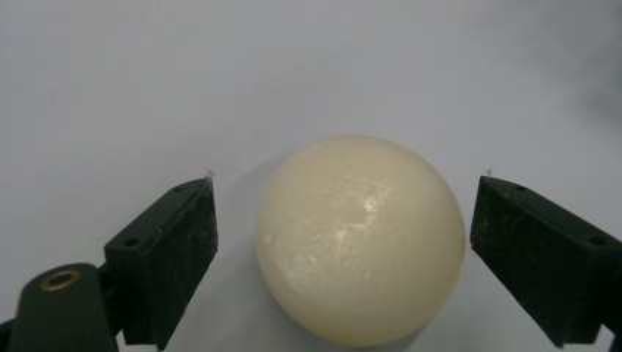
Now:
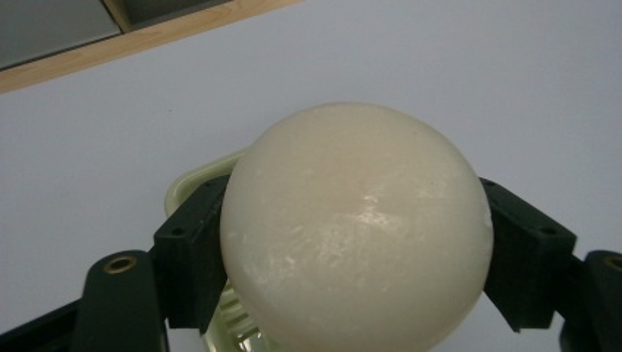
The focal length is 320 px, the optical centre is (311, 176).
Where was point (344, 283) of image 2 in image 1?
moved
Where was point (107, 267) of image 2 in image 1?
on the gripper
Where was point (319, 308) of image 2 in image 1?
moved
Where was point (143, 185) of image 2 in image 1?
out of view
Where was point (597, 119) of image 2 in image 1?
[296, 67]
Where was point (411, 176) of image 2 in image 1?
moved
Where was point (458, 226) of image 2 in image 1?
moved
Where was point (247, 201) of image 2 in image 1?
moved
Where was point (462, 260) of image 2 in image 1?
moved
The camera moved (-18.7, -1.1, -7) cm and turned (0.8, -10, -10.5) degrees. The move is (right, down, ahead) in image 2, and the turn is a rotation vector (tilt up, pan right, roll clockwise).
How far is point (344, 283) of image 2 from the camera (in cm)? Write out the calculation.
Same point in image 1: it moved, so can't triangulate
Estimated depth ≈ 6.2 cm
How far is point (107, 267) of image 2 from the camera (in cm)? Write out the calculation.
Same point in image 1: it moves with the camera, so can't triangulate
Estimated depth ≈ 6.4 cm
